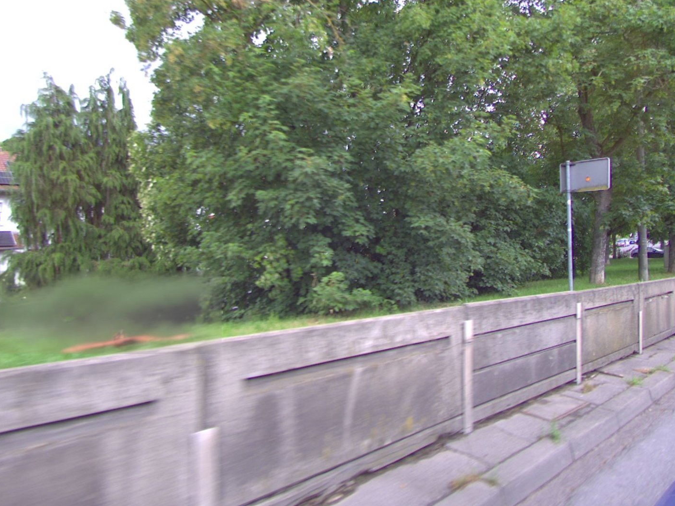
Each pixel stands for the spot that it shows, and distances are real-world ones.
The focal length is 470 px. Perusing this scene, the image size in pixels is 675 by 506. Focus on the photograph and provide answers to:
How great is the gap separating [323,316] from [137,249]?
13.4 m

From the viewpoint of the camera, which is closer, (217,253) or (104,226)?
(217,253)

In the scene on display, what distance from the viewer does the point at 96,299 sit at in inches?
540

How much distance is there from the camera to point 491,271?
11460mm

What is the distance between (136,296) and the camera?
14684mm

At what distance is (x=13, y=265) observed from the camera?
1593cm

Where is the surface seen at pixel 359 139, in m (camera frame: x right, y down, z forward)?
(0.38, -1.86, 8.07)

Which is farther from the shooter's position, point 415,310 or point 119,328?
point 119,328

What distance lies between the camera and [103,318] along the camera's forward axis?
45.5ft

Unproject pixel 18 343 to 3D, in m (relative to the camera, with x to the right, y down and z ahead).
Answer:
(-8.79, 2.41, 12.70)

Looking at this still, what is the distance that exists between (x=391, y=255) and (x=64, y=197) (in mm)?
13261

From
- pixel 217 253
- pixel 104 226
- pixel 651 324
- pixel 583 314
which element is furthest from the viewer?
pixel 104 226

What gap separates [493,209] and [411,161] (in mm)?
5335

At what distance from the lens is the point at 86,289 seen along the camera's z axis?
13.4 meters

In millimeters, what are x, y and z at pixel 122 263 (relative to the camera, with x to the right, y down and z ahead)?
(-8282, 382, 17900)

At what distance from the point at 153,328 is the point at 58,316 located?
299cm

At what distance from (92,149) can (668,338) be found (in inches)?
730

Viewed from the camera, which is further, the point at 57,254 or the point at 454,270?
the point at 57,254

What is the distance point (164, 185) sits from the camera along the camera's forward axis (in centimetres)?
877

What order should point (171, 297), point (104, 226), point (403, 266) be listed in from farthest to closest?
1. point (104, 226)
2. point (171, 297)
3. point (403, 266)

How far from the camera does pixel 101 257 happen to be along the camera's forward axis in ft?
60.0

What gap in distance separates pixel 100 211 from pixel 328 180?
14971mm

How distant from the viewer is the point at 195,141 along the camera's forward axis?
9.46m
